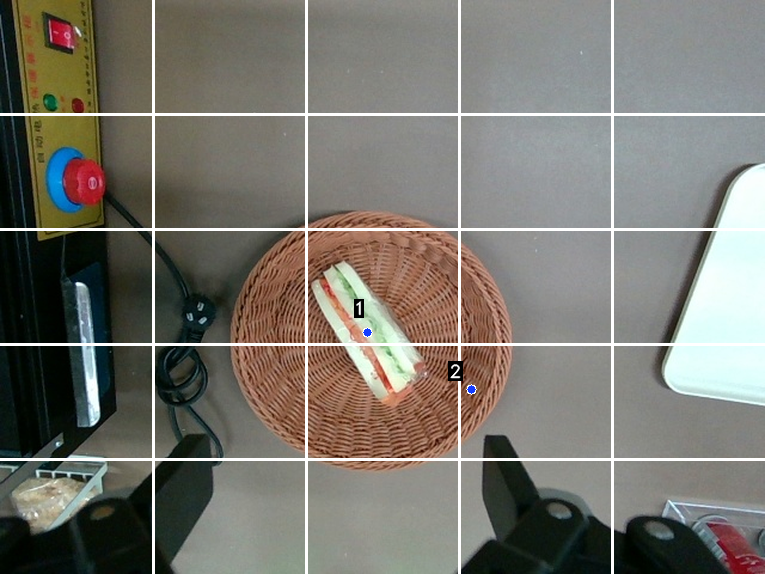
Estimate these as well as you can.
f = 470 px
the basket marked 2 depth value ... 52 cm.
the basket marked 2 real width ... 29 cm.
